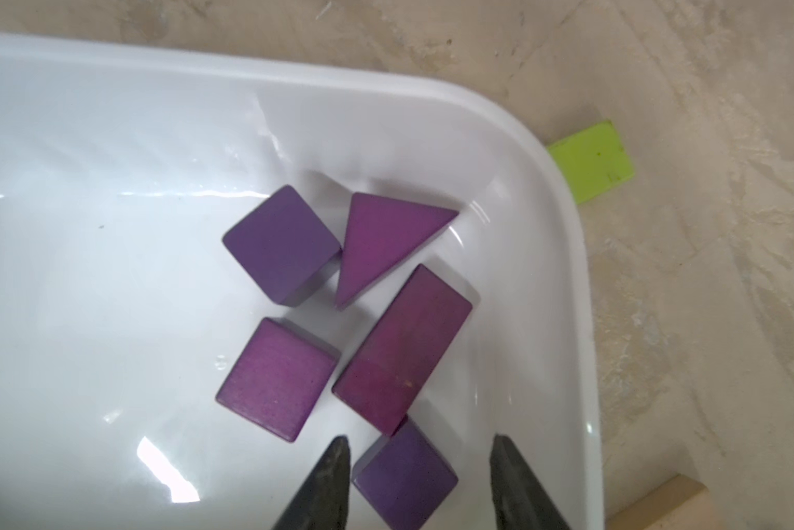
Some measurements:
To grab the small purple cube seen at 406,482 from the side while staying clear of the lime block seen at 589,163, approach from its left or right side, camera's view? -> left
Printing this photo line by line beginning at the top, would the wedge start printing earlier than the oblong brick seen at 403,344? -> yes
Which edge of the photo, left or right, is the storage bin seen at 577,257 farther from? -> left
Using pixel coordinates with the origin at the top-left corner, does the wedge have a larger x value than the lime block seen at 589,163? -> no
Which border of the frame, right or left, lies furthest from the storage bin seen at 577,257? -> left
